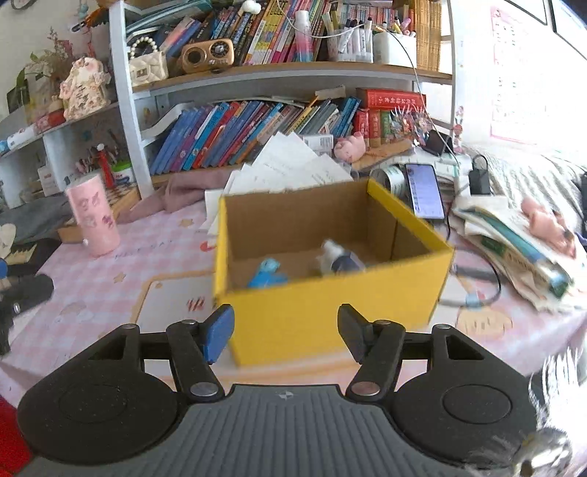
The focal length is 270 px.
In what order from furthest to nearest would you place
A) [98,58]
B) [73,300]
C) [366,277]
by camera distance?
[98,58] → [73,300] → [366,277]

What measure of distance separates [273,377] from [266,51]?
76.8 cm

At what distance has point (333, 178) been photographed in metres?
0.68

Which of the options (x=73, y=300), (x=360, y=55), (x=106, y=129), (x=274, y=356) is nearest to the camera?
(x=274, y=356)

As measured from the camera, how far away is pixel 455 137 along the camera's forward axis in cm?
67.1

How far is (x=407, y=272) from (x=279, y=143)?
1.812ft

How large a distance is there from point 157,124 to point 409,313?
29.97 inches

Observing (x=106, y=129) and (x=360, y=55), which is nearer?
(x=360, y=55)

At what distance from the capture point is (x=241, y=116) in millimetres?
728

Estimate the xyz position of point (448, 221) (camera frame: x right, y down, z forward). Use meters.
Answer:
(0.352, -0.049, 0.511)

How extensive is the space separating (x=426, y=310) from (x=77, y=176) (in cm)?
118.3

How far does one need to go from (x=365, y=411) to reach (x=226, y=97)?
969 millimetres

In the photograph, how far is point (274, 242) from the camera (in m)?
0.45

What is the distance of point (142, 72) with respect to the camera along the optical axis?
0.56m

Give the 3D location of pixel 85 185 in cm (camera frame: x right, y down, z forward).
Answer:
(-39.0, -11.5, 42.8)

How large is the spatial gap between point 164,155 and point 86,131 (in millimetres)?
509

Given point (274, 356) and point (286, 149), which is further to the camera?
point (286, 149)

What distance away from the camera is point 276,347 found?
0.27 m

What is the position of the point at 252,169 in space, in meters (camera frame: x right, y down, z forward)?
(-0.079, -0.189, 0.676)

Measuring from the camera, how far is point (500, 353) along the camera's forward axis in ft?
0.82

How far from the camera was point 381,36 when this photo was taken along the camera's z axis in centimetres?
53.1

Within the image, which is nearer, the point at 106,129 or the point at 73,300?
the point at 73,300

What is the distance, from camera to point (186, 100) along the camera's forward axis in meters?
0.84
